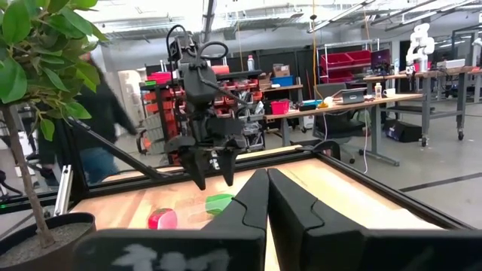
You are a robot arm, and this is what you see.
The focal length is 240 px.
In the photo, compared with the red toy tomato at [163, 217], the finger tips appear higher.
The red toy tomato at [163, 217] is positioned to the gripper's left.
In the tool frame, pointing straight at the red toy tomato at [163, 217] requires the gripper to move down.
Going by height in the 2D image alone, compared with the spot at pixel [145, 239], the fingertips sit higher.
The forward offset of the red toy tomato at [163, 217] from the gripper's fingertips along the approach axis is 27.4 centimeters.
